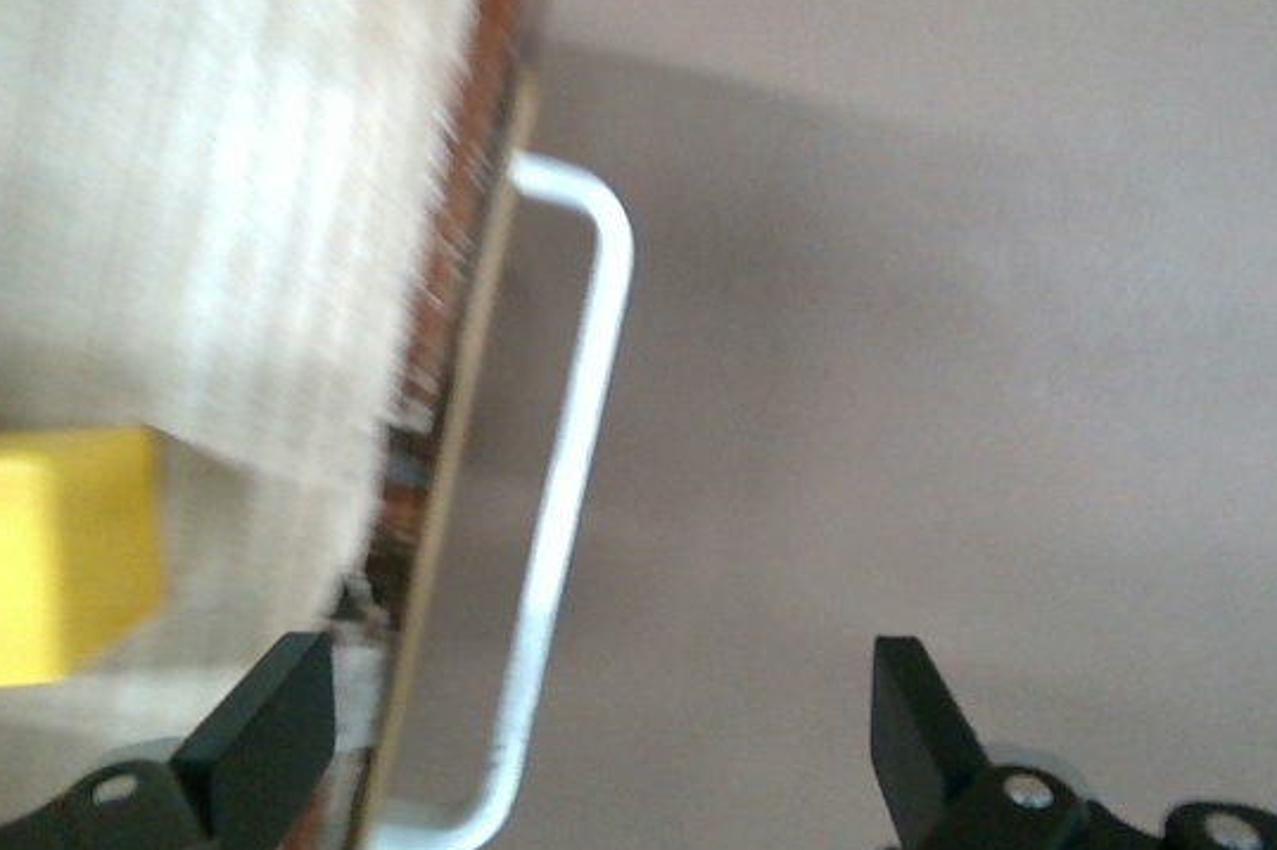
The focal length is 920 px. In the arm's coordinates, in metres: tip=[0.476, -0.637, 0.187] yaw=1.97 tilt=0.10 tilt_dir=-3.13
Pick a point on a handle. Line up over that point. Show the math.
Handle: at (411, 827)
Going straight down, the gripper lands at: (616, 500)
Offset right in the image ~ -0.049 m
Offset up in the image ~ -0.056 m
Image right, in the arm's axes = (cos(yaw), sin(yaw)) = (cos(1.97), sin(1.97)) = (-0.389, 0.921)
Image up, in the arm's axes = (-sin(yaw), cos(yaw)) = (-0.921, -0.389)
Move = offset right * image right + offset up * image up = -0.049 * (-0.389, 0.921) + (-0.056) * (-0.921, -0.389) = (0.071, -0.023) m
Goal = tip + move = (0.476, -0.637) + (0.071, -0.023) = (0.547, -0.660) m
Distance to move = sqrt(0.071**2 + (-0.023)**2) = 0.075 m
Already lined up (within 0.02 m)? 0.075 >= 0.02, so no
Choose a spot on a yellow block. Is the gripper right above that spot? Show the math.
Yellow block: at (27, 554)
Going straight down, the gripper lands at: (616, 500)
Offset right in the image ~ -0.116 m
Offset up in the image ~ 0.021 m (measured in the arm's xy plane; from this camera angle, the point appears below the landing spot)
Image right, in the arm's axes = (cos(yaw), sin(yaw)) = (cos(1.97), sin(1.97)) = (-0.389, 0.921)
Image up, in the arm's axes = (-sin(yaw), cos(yaw)) = (-0.921, -0.389)
Move = offset right * image right + offset up * image up = -0.116 * (-0.389, 0.921) + 0.021 * (-0.921, -0.389) = (0.026, -0.115) m
Goal = tip + move = (0.476, -0.637) + (0.026, -0.115) = (0.502, -0.752) m
Distance to move = sqrt(0.026**2 + (-0.115)**2) = 0.118 m
Lined up (within 0.02 m)? 0.118 >= 0.02, so no
